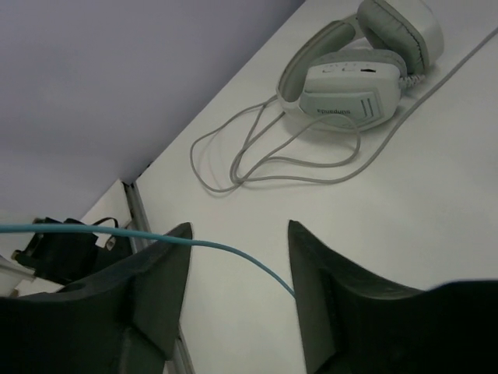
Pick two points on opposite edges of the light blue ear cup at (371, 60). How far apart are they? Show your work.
Real size ≈ 8.5 cm
Endpoints: (323, 55), (405, 64)
Size in the image = √((405 - 323)² + (64 - 55)²) = 82 px
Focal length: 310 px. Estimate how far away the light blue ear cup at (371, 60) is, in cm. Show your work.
Distance = focal length · real size / size in the image = 310 · 8.5 / 82 = 32.1 cm
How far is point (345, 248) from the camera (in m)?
0.306
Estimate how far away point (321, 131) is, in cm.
41.2
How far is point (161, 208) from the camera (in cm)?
55.6
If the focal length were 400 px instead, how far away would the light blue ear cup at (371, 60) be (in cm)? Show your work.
Distance = focal length · real size / size in the image = 400 · 8.5 / 82 = 41.5 cm
